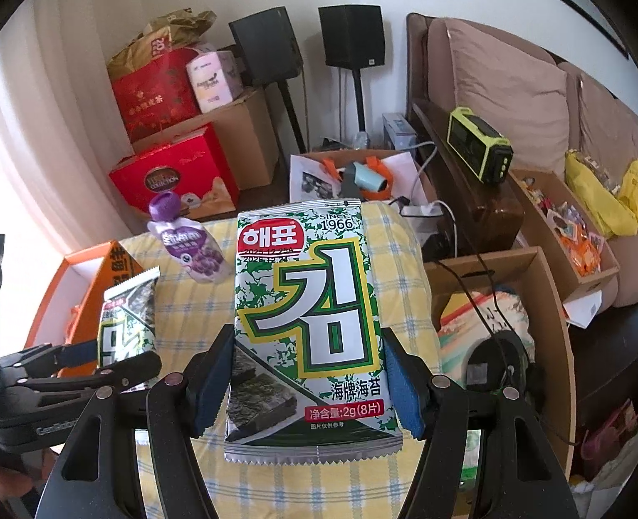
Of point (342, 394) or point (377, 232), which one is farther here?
point (377, 232)

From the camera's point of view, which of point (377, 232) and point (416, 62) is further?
point (416, 62)

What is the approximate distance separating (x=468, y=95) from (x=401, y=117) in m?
0.322

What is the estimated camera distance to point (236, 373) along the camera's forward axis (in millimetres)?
97

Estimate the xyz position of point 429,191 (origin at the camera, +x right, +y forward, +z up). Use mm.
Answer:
(287, 607, 176)

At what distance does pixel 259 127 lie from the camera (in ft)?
2.028

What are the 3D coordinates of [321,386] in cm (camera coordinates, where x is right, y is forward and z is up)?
(0.1, 9.5, -5.1)

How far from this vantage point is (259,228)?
139 mm

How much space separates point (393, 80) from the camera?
0.765 metres

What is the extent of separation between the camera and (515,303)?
33.4 cm

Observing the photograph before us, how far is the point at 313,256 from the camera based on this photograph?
12.9 centimetres

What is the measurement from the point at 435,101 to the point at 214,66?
27.30 inches

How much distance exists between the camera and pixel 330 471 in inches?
5.65

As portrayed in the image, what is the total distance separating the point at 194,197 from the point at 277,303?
23.97 inches

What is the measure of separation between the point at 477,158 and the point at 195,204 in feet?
2.168

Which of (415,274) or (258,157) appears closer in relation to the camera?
(415,274)

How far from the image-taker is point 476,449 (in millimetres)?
243

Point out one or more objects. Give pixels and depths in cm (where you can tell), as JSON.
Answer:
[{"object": "sofa", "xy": [521, 90]}, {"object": "brown cardboard box", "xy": [555, 319]}, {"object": "red gift box", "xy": [176, 177], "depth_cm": 54.9}]
